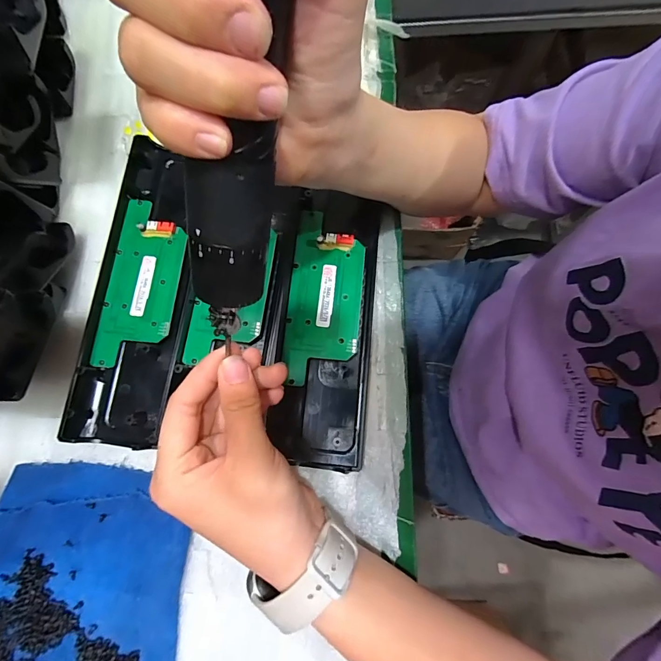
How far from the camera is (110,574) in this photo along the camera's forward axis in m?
0.25

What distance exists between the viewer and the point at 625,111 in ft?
0.70

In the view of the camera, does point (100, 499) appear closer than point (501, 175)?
Yes

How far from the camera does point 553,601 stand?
0.94 meters

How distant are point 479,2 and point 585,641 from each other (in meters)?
1.30

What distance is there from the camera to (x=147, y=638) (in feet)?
0.79

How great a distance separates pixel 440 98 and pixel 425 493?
81.1 cm

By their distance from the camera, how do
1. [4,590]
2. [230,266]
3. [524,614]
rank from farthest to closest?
[524,614]
[4,590]
[230,266]

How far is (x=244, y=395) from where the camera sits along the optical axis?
198 millimetres

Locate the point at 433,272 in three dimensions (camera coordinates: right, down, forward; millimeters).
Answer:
(132, -74, 474)

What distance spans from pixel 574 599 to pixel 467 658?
1028 mm

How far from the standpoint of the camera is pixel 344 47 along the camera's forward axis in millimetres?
128

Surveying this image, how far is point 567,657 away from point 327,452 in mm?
1100

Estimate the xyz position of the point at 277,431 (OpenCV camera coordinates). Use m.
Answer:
(-0.038, 0.073, 0.265)

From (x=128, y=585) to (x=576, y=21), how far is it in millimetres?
702

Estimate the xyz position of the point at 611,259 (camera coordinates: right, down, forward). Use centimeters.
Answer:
(17.3, -4.4, 22.8)

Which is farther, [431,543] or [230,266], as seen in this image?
[431,543]

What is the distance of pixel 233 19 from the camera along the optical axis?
0.10 m

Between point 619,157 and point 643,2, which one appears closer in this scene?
point 619,157

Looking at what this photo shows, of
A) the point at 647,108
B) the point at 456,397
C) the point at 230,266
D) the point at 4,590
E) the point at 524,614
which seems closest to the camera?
the point at 230,266

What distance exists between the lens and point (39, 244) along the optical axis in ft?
0.92

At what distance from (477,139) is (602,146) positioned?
8.5cm

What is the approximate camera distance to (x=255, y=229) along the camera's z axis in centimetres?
15.0
